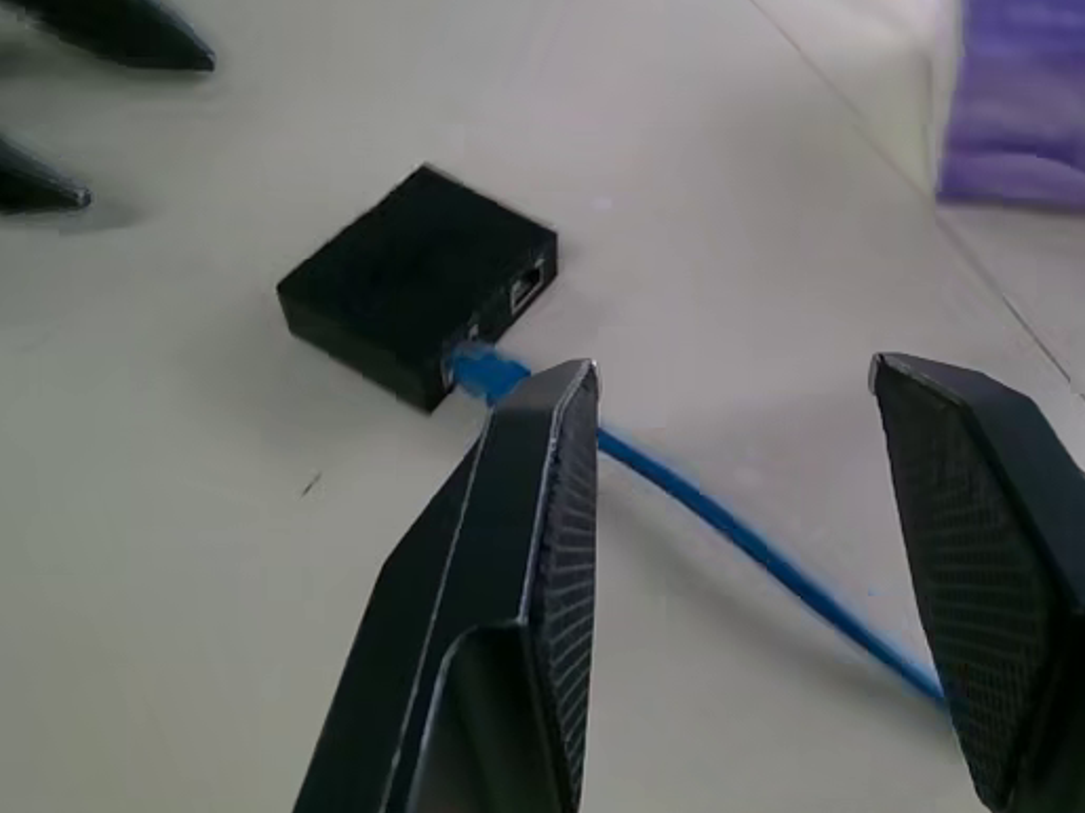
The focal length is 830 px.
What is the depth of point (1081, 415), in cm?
21.7
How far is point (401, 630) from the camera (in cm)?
6.1
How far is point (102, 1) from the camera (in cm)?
25.1
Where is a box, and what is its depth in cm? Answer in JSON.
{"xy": [418, 283], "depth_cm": 20.0}
